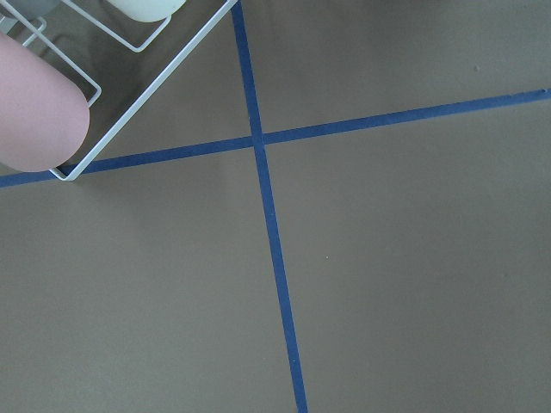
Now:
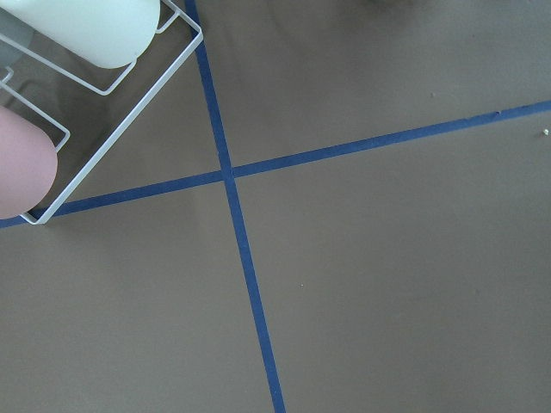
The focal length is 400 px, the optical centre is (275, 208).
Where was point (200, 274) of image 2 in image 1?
[225, 239]
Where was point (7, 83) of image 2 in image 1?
[42, 32]
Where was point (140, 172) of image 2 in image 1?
[170, 133]
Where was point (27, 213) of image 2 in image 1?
[56, 169]
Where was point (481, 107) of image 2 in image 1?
[527, 83]
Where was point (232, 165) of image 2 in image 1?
[263, 131]
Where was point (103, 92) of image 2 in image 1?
[136, 49]
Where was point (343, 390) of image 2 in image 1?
[361, 363]
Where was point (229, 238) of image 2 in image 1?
[256, 206]
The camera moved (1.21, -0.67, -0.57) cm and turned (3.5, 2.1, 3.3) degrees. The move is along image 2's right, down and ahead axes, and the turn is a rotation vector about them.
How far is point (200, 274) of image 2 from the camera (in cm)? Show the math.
Same point in image 1: (225, 239)
Lens distortion: small
Without the rotation = (225, 239) rotated by (-3.5, -2.1, -3.3) degrees = (212, 267)
Parallax in x = 212 − 200 = 12 px
Pixels from centre = 212 − 275 = -63 px
Depth = (focal length × move right − pixels from centre × move ahead) ÷ parallax = (400 × 1.21 − (-63) × (-0.57)) ÷ 12 = (484 − 35.91) ÷ 12 = 448.09 ÷ 12 = 37.3 cm
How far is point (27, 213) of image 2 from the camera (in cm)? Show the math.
Same point in image 1: (56, 169)
Lens distortion: small
Without the rotation = (56, 169) rotated by (-3.5, -2.1, -3.3) degrees = (36, 206)
Parallax in x = 36 − 27 = 9 px, too small to triangulate
Estimated depth ≈ 35.5 cm
